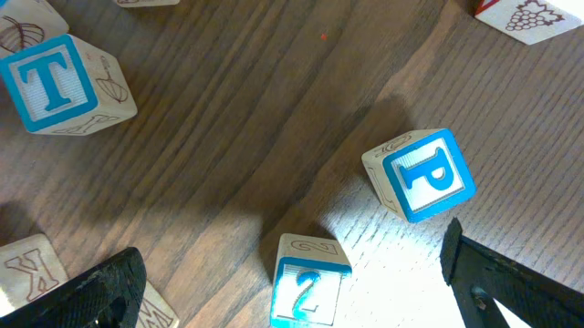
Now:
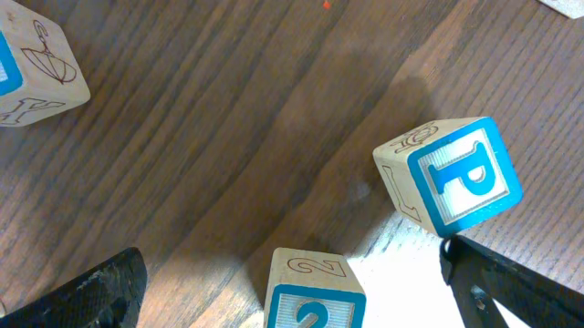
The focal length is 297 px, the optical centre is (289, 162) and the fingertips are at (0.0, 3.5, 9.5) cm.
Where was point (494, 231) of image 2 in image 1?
[466, 222]
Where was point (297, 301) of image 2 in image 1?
[298, 271]
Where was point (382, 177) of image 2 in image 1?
[369, 176]
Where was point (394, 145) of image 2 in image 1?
[377, 150]
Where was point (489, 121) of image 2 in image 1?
[448, 132]
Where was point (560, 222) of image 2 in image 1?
[524, 215]
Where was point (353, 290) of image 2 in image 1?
[342, 263]
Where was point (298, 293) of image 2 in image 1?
[298, 264]
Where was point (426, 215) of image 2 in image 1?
[399, 206]
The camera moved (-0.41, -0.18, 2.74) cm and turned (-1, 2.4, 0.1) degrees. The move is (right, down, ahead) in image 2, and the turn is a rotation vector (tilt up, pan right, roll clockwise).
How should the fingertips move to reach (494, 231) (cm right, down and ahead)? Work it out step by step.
In image 1: (466, 222)
Lens distortion: small
Without the rotation = (466, 222) rotated by (1, -2.4, -0.1) degrees = (449, 215)
Disparity in x = 449 - 494 = -45 px
Pixels from centre = 449 - 289 = 160 px
Depth = (focal length * move right - pixels from centre * move ahead) / disparity = (297 * (-0.41) - 160 * 2.74) / (-45) = (-121.77 - 438.4) / (-45) = -560.17 / (-45) = 12.4 cm
Right of the camera = (x - centre x) * depth / focal length = (494 - 289) * 12.4 / 297 = 8.6 cm
Down from the camera = (y - centre y) * depth / focal length = (231 - 162) * 12.4 / 297 = 2.9 cm
From the fingertips = (right, down, depth) - fingertips = (8.6, 2.9, 12.4) - (0.0, 3.5, 9.5) = (8.6, -0.6, 2.9) cm
Is that point where the fingertips would close? no
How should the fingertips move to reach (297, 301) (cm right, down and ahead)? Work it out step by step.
In image 1: (298, 271)
Lens distortion: small
Without the rotation = (298, 271) rotated by (1, -2.4, -0.1) degrees = (286, 265)
Disparity in y = 265 - 301 = -36 px
Pixels from centre = 265 - 162 = 103 px
Depth = (focal length * move down - pixels from centre * move ahead) / disparity = (297 * (-0.18) - 103 * 2.74) / (-36) = (-53.46 - 282.22) / (-36) = -335.68 / (-36) = 9.3 cm
Right of the camera = (x - centre x) * depth / focal length = (297 - 289) * 9.3 / 297 = 0.3 cm
Down from the camera = (y - centre y) * depth / focal length = (301 - 162) * 9.3 / 297 = 4.4 cm
From the fingertips = (right, down, depth) - fingertips = (0.3, 4.4, 9.3) - (0.0, 3.5, 9.5) = (0.3, 0.9, -0.2) cm
Is that point where the fingertips would close? yes
